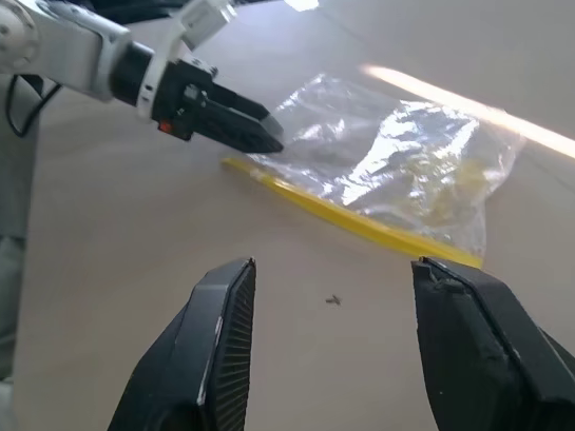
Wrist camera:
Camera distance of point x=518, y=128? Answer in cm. 37.1cm.
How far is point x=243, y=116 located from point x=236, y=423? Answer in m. 0.294m.
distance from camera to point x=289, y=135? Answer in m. 0.389m.
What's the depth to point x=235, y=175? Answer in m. 0.366m.
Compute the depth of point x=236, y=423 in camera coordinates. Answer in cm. 7.2cm.
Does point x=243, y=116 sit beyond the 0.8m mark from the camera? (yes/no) No.
